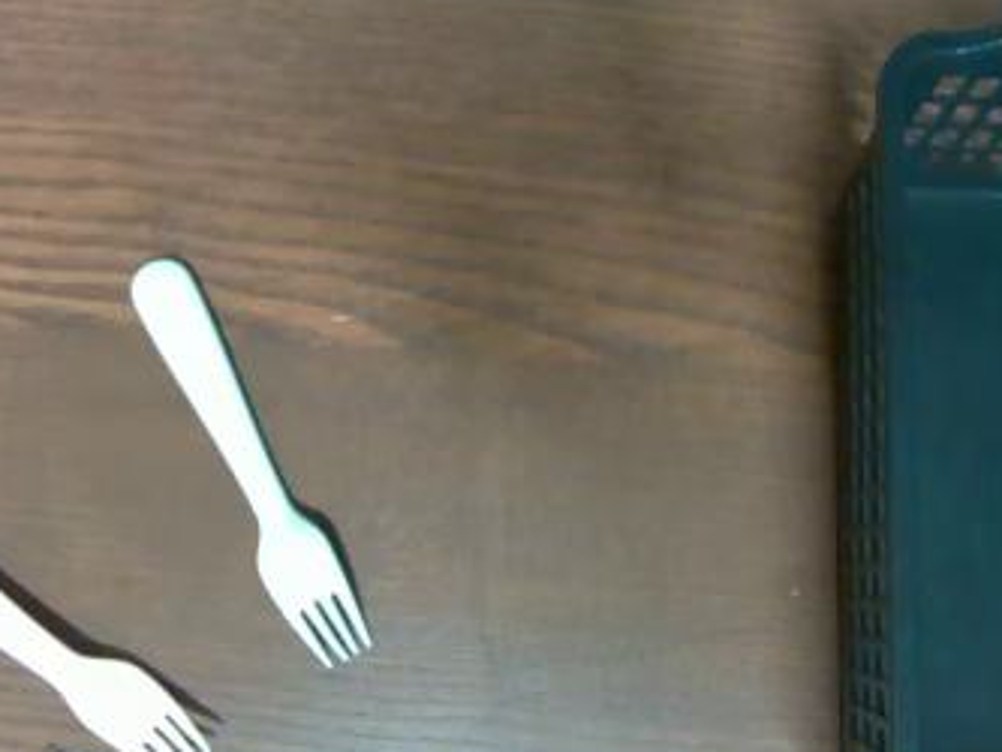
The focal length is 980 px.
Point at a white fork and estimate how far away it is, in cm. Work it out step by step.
Location: (302, 573)
Edges: (148, 263), (344, 656)
Size in pixels = √((344 − 148)² + (656 − 263)²) = 439 px
True size ≈ 16.0 cm
Depth = focal length × true size / size in pixels = 980 × 16.0 / 439 = 35.7 cm
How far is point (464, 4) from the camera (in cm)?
37.5
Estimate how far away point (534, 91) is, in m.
0.373
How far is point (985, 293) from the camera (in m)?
0.370
